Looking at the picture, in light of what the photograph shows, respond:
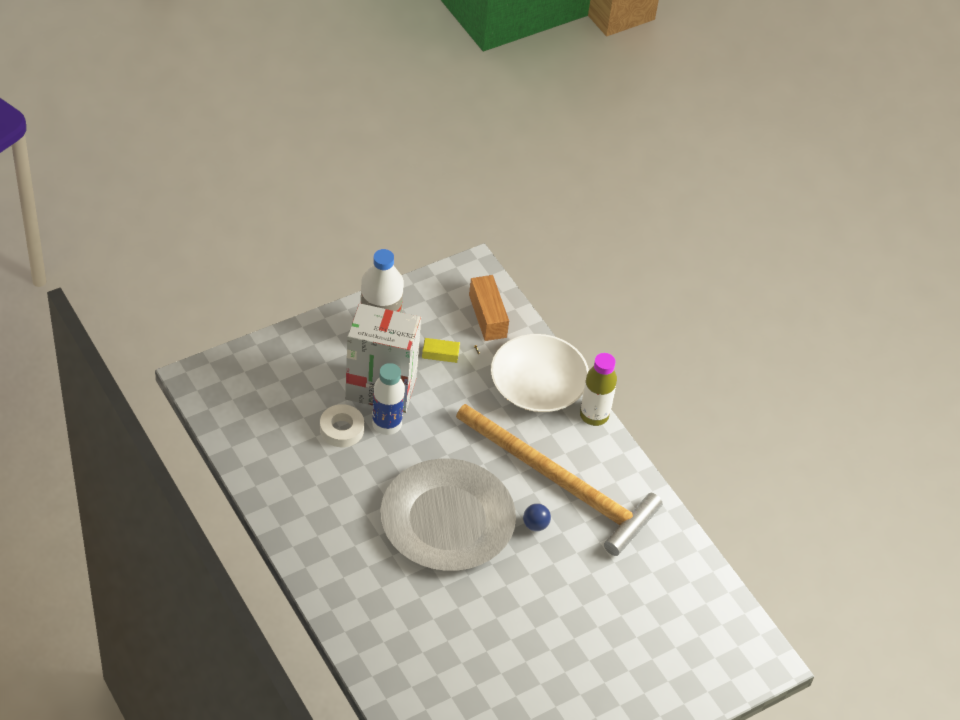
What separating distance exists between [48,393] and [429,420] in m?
1.27

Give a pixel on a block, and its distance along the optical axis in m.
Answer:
(440, 350), 2.952 m

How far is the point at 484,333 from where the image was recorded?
2.99 meters

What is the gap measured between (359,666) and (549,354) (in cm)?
60.7

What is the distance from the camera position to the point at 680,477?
12.731ft

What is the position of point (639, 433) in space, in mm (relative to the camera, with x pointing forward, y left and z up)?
(3941, -321, -148)

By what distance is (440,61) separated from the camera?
15.040ft

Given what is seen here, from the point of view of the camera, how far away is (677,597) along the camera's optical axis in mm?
2732

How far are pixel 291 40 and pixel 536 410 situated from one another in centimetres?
197.2

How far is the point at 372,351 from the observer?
2804 mm

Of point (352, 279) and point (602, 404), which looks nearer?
point (602, 404)

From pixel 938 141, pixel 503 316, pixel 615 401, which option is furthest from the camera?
pixel 938 141

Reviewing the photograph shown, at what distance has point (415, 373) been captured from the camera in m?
2.91

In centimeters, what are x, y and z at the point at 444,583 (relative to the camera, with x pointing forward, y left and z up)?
(271.7, 4.9, -31.0)

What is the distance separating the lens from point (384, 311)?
9.266ft

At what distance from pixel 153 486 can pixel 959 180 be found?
8.294ft

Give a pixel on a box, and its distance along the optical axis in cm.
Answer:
(380,348), 279.4 cm

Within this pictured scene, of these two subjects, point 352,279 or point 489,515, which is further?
point 352,279

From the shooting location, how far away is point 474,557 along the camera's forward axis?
8.966 feet
